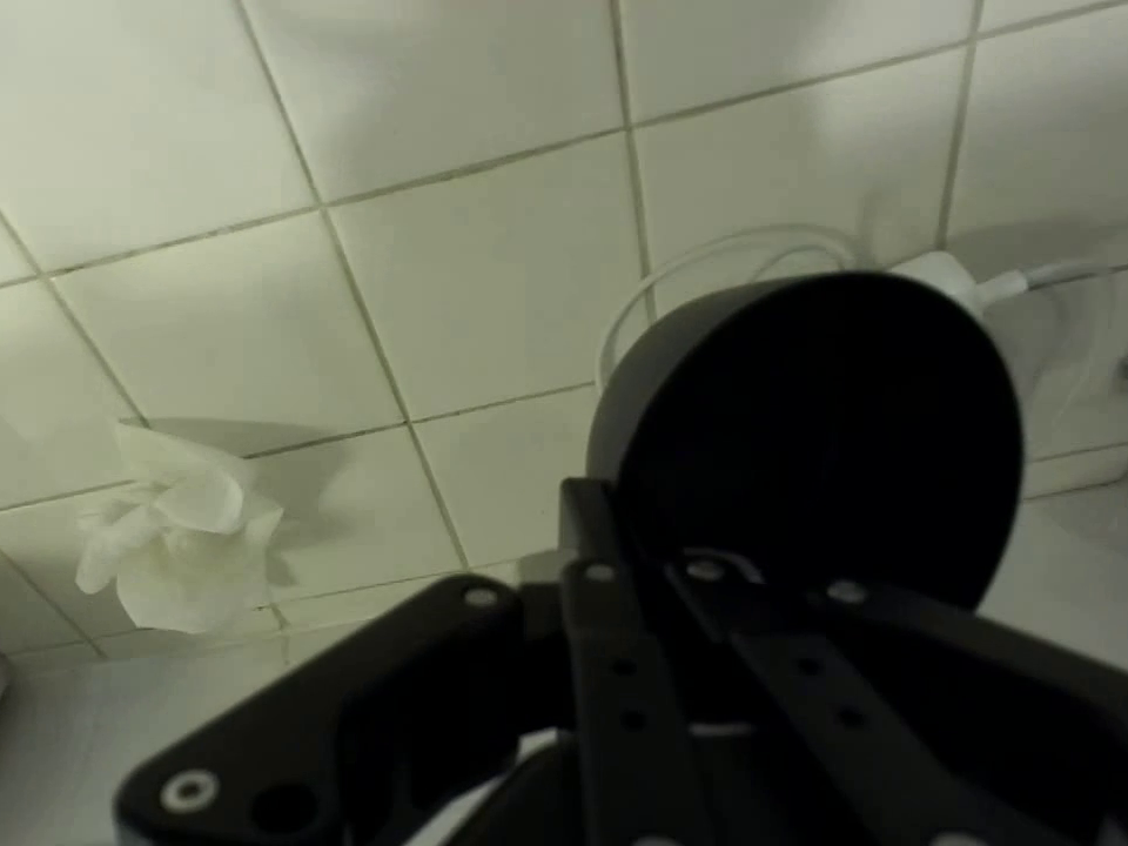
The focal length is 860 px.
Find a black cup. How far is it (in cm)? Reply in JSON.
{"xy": [814, 436], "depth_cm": 20.5}
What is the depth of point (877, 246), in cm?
33.6
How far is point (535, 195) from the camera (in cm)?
31.3
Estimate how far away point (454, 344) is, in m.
0.36
